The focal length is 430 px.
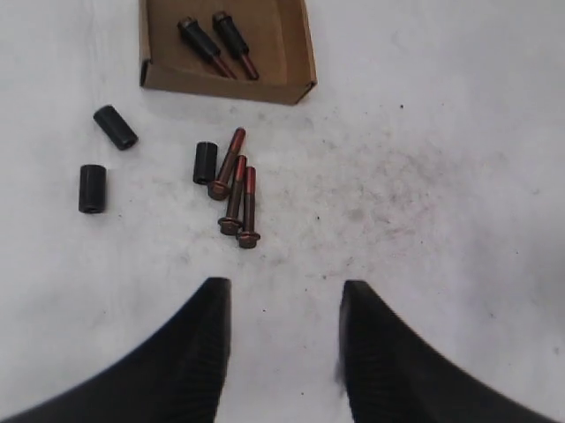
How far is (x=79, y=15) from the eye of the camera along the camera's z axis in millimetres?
376

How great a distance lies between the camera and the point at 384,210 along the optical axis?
430mm

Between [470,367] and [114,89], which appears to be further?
[470,367]

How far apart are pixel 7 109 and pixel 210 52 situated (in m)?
0.17

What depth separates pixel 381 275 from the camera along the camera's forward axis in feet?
1.32

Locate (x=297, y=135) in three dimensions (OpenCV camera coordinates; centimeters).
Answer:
(1.3, -5.6, 42.0)

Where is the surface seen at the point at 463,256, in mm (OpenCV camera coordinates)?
(185, 65, 449)

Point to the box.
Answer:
(221, 87)

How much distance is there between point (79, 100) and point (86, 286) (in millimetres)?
149

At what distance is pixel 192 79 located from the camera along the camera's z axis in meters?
0.37

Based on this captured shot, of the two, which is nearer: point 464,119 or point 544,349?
point 544,349

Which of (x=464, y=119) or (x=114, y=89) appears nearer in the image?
(x=114, y=89)

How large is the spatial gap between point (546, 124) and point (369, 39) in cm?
27.0

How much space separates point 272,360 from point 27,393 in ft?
0.54

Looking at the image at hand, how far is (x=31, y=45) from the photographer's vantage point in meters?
0.35

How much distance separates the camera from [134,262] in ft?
1.06

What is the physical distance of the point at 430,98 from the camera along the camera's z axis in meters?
0.51

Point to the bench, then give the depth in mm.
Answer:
[423, 177], 465 mm

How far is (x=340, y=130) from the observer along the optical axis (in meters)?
0.44
